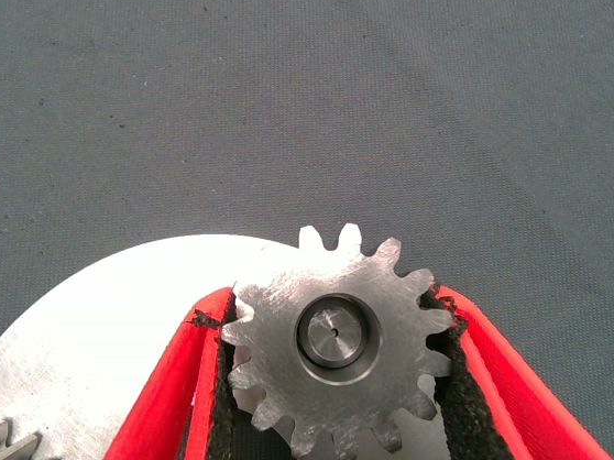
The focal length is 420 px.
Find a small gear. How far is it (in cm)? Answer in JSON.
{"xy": [333, 333], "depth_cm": 7.8}
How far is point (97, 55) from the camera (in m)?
0.129
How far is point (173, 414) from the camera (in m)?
0.067
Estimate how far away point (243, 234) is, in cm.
12.3
